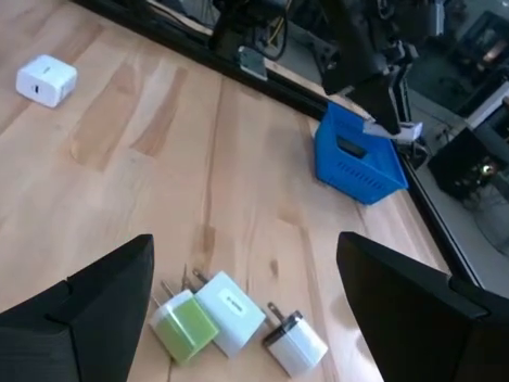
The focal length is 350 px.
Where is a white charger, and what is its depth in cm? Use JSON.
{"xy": [294, 343], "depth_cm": 24.0}
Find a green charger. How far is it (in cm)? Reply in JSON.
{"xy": [183, 327], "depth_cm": 21.3}
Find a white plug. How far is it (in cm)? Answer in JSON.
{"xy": [46, 77], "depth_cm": 32.6}
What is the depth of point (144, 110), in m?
0.410
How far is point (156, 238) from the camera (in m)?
0.288
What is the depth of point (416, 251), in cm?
46.0
